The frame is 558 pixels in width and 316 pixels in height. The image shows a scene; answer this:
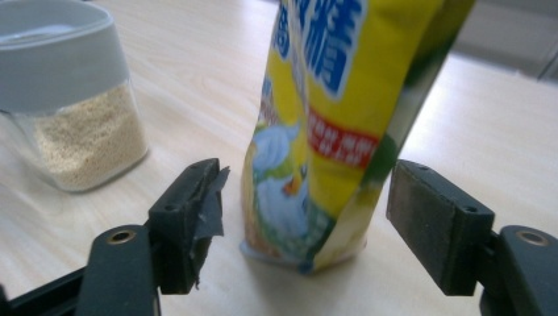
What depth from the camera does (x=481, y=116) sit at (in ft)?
1.02

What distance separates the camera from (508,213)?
8.20 inches

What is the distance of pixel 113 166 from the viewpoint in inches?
8.01

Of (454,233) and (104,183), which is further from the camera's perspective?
(104,183)

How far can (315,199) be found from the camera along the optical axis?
9.3cm

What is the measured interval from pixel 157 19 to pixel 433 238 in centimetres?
55.3

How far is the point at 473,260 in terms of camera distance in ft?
0.23

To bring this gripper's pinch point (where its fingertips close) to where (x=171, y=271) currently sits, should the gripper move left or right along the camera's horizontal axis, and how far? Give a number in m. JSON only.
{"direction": "left", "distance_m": 0.035}

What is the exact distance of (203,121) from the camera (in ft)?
0.90

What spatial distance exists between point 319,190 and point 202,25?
1.564 ft

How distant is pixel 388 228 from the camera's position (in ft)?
0.63

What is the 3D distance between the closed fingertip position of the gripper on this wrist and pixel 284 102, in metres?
0.04

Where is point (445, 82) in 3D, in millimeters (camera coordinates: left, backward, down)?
(-219, -373, -99)

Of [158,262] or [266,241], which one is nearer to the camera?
[158,262]

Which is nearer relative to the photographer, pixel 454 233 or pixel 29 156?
pixel 454 233

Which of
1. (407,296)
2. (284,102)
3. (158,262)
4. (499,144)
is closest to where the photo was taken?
(158,262)

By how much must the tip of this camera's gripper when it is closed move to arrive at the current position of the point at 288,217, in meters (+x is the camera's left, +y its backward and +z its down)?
(0.004, -0.007, 0.018)

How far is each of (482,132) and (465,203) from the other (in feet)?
0.89

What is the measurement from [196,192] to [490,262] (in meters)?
0.07

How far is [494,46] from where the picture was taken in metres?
1.15

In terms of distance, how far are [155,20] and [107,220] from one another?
42.2 cm

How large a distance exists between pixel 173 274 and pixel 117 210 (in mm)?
148

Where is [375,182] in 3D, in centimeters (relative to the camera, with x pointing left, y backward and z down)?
(-2.9, -8.5, 0.7)

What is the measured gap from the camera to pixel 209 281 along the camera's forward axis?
0.16 m

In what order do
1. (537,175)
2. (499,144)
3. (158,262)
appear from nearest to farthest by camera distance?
(158,262)
(537,175)
(499,144)

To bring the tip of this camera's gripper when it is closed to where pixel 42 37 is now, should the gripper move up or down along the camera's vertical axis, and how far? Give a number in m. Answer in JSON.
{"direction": "up", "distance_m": 0.066}

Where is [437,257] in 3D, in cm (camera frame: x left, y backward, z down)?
(-4.3, -7.6, 2.7)
